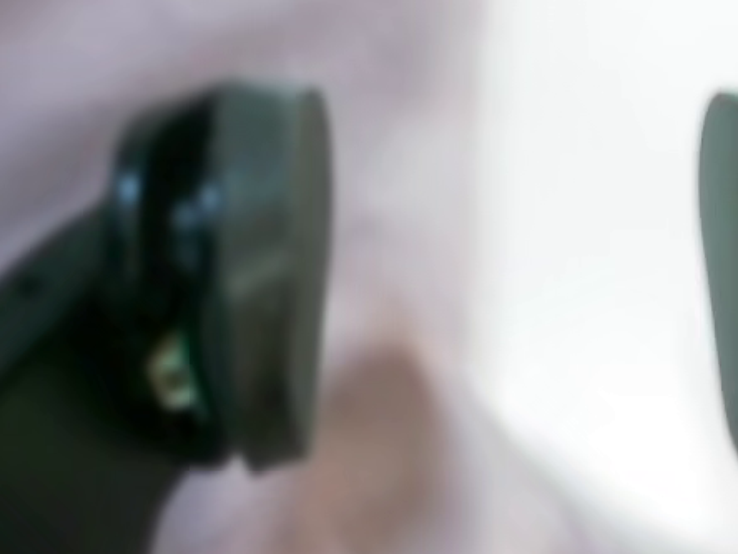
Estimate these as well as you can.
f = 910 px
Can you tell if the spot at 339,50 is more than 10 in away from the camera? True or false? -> false
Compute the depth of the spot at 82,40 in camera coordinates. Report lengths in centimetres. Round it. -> roughly 15 cm
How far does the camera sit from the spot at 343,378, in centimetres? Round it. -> roughly 16 cm
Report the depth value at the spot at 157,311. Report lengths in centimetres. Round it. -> roughly 8 cm
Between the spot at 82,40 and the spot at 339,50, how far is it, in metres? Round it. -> roughly 0.04 m
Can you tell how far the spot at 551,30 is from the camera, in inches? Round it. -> roughly 6 in
